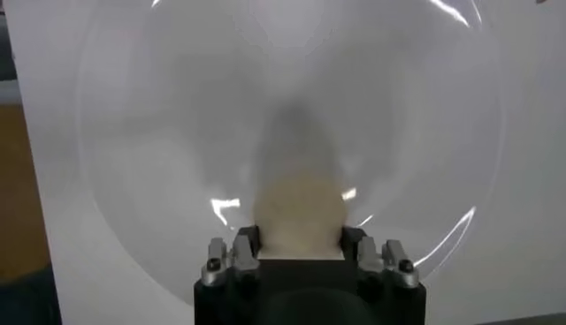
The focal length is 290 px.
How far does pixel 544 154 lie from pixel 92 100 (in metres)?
0.374

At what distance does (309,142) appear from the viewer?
0.239m

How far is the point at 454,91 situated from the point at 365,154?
89 mm

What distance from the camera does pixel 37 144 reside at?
23.4 cm

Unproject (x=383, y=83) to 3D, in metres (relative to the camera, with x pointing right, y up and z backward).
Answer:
(0.079, 0.066, -0.236)

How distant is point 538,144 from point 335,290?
236 millimetres

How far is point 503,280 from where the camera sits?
25.5 cm

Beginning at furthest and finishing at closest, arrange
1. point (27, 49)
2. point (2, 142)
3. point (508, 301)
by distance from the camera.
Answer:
point (2, 142)
point (508, 301)
point (27, 49)

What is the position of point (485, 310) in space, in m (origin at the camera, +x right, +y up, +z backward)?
(0.177, -0.131, -0.256)

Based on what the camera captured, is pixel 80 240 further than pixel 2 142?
No

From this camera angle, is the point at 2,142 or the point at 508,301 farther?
the point at 2,142

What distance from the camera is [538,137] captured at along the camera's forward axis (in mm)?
247

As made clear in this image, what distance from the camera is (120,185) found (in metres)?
0.228

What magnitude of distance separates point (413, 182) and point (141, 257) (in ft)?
0.758

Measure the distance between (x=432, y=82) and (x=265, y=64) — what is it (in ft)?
0.450

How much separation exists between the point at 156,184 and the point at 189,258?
67mm

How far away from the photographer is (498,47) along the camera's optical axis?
240mm

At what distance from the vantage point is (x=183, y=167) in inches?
9.27

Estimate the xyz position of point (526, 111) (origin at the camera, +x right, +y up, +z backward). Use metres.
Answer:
(0.205, 0.044, -0.245)

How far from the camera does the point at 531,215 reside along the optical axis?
0.826ft

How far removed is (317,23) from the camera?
0.229 meters

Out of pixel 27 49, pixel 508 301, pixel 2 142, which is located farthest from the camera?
pixel 2 142
